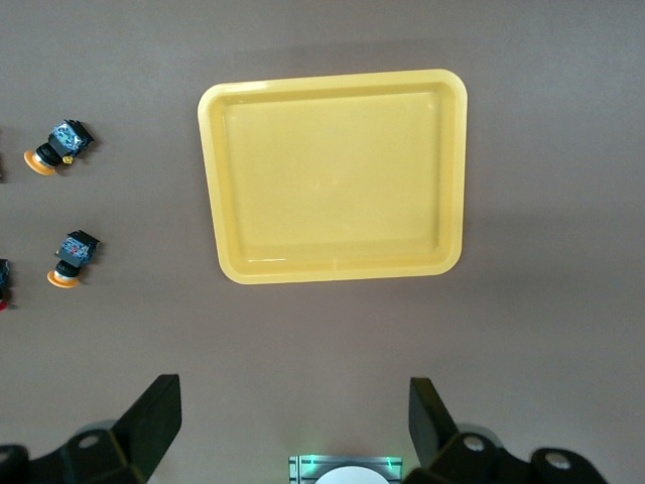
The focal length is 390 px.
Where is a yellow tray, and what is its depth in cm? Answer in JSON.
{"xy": [335, 171], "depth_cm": 53.5}
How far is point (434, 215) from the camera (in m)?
0.550
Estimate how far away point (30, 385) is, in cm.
65.0
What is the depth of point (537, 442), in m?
0.660
